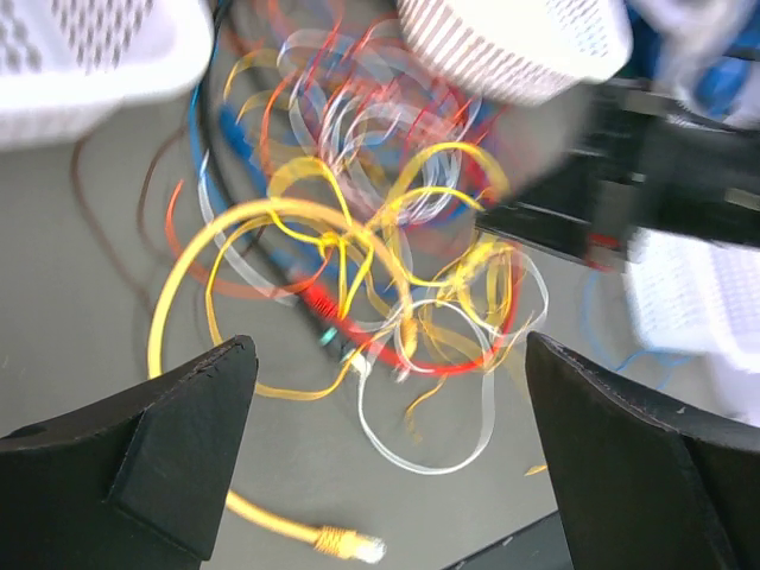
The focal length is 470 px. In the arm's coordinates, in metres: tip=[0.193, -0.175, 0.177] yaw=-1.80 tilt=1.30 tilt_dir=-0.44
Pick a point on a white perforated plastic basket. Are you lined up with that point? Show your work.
White perforated plastic basket: at (507, 50)
Spot straight below the gripper: (229, 398)
Offset right in the picture ≈ 0.172 m
Offset up in the picture ≈ 0.295 m
Picture right, in the arm's axes = (cos(yaw), sin(yaw)) = (cos(-1.80), sin(-1.80)) = (-0.227, -0.974)
Picture up, in the arm's axes = (-sin(yaw), cos(yaw)) = (0.974, -0.227)
Move = offset right × picture right + offset up × picture up = 0.172 × (-0.227, -0.974) + 0.295 × (0.974, -0.227) = (0.248, -0.234) m
Goal = tip + move = (0.193, -0.175) + (0.248, -0.234) = (0.441, -0.409) m
Length of the move = √(0.248² + (-0.234)²) = 0.341 m
Lined up (within 0.02 m)? 0.341 ≥ 0.02, so no
